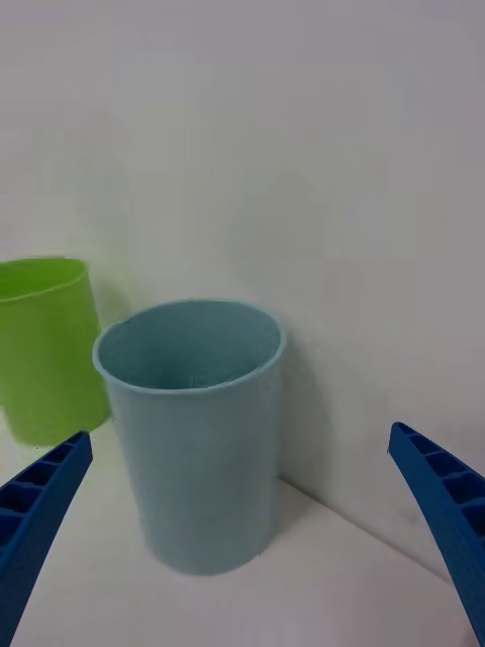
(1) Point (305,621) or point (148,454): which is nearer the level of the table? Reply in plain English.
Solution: It's point (305,621).
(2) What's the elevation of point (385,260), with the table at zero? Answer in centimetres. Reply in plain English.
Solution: Its height is 29 centimetres.
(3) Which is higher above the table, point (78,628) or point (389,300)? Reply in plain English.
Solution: Point (389,300) is higher.
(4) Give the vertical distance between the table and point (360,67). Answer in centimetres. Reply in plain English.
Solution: Its height is 42 centimetres.
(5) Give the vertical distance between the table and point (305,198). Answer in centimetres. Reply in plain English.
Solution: Its height is 33 centimetres.
